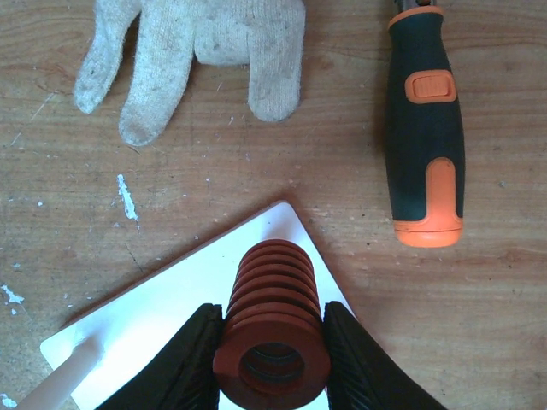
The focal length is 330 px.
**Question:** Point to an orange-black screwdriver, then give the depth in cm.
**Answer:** (425, 128), 15.6 centimeters

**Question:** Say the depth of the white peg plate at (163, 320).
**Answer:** It's 18.1 centimeters away.

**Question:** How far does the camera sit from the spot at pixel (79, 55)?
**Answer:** 18.2 centimeters or so.

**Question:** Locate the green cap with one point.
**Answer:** No green cap in view, so I can't say.

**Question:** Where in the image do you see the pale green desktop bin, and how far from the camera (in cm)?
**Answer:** This photo doesn't show any pale green desktop bin.

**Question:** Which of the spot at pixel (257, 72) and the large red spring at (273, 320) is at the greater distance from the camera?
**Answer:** The spot at pixel (257, 72) is further.

